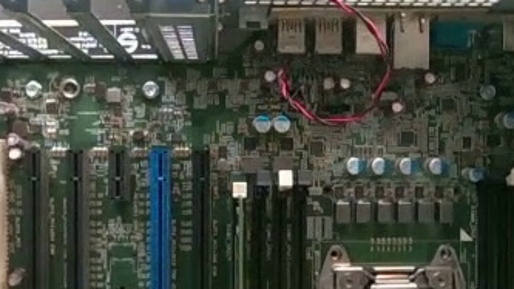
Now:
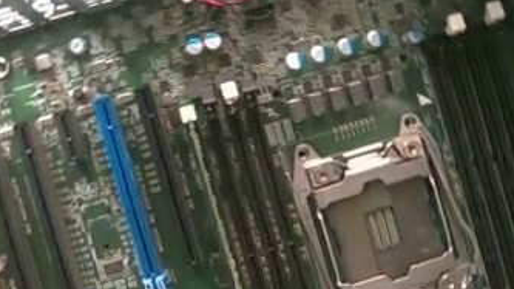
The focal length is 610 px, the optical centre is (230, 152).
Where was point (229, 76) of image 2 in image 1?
[287, 161]
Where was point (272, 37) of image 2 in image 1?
[338, 135]
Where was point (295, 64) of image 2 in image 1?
[354, 169]
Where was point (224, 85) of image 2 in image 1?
[281, 173]
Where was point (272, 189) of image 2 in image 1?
[296, 280]
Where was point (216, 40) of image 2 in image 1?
[285, 125]
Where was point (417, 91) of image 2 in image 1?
[461, 227]
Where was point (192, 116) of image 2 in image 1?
[243, 193]
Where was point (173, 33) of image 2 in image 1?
[245, 103]
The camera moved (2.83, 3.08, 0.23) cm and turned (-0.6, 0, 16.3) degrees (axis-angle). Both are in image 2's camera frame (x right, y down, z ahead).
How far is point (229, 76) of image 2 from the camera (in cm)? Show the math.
Same point in image 1: (287, 161)
Lens distortion: small
Corrected for the turn = (287, 161) rotated by (0.6, 0, -16.3) degrees = (286, 138)
Parallax in y = 138 - 76 = 62 px
Pixels from centre = 138 - 152 = -14 px
Depth = (focal length · move down - pixels from centre · move ahead) / parallax = (610 · 3.08 - (-14) · 0.23) / 62 = (1878.8 - (-3.22)) / 62 = 1882.02 / 62 = 30.4 cm
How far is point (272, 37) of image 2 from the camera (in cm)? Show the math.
Same point in image 1: (338, 135)
Lens distortion: small
Corrected for the turn = (338, 135) rotated by (0.6, 0, -16.3) degrees = (328, 99)
Parallax in y = 99 - 37 = 62 px
Pixels from centre = 99 - 152 = -53 px
Depth = (focal length · move down - pixels from centre · move ahead) / parallax = (610 · 3.08 - (-53) · 0.23) / 62 = (1878.8 - (-12.19)) / 62 = 1890.99 / 62 = 30.5 cm
